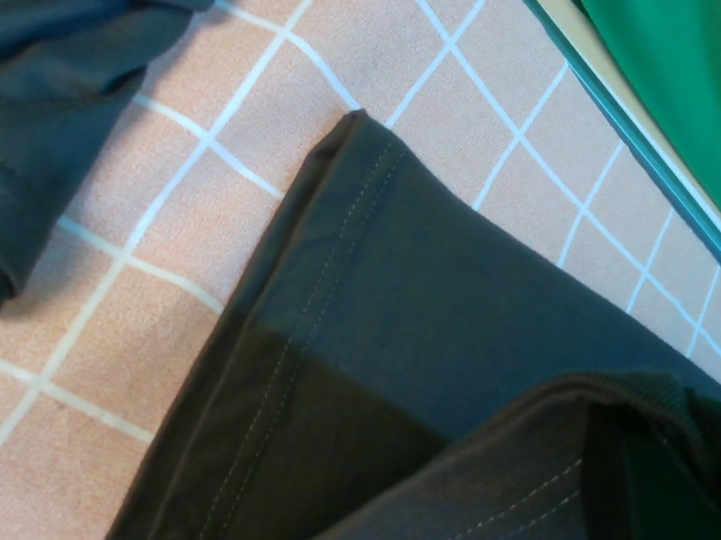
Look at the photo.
> What's the range from the camera to the point at x=111, y=185? Reply in plain English.
Depth: 18 centimeters.
> how far away is the point at x=195, y=272 from the point at x=204, y=53
Reply in plain English.
About 6 centimeters.
> What's the depth to the point at x=195, y=272? Reply in plain English.
Estimated at 19 centimeters.
